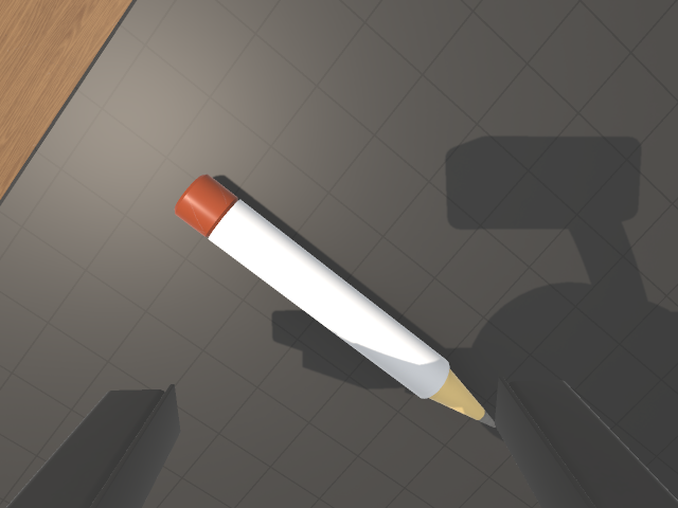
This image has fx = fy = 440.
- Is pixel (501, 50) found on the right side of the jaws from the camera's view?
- yes
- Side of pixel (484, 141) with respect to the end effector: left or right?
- Right!
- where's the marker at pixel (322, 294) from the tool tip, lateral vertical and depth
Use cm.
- It's 0.4 cm left, 0.7 cm up and 4.7 cm forward.
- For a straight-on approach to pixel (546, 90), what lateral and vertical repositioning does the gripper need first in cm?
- 6.7 cm right and 6.8 cm up.
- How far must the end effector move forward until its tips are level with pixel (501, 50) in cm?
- 6.7 cm from the fingertips.
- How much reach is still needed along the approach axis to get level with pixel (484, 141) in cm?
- Looks like 6.6 cm.
